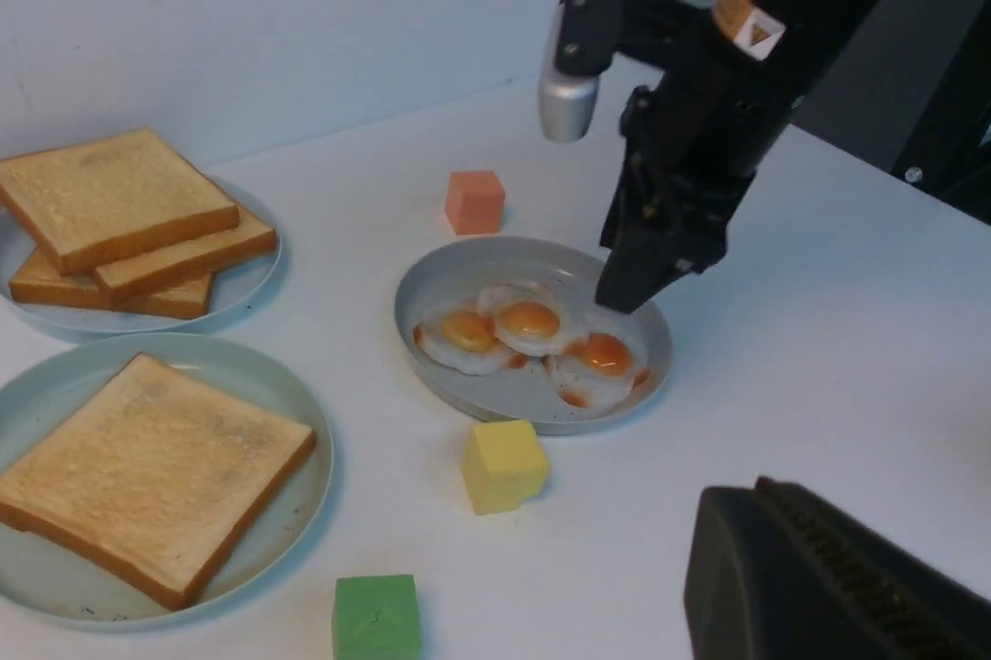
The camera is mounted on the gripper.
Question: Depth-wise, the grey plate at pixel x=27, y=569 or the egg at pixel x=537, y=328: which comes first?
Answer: Looks like the grey plate.

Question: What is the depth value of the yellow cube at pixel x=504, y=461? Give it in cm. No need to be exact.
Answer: Close to 43 centimetres.

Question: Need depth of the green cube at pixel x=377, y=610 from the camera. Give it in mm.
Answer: It's 352 millimetres away.

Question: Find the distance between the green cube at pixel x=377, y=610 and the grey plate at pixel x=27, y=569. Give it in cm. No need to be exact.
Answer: They're about 16 centimetres apart.

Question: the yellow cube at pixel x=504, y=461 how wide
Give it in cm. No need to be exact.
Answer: That'd be about 5 centimetres.

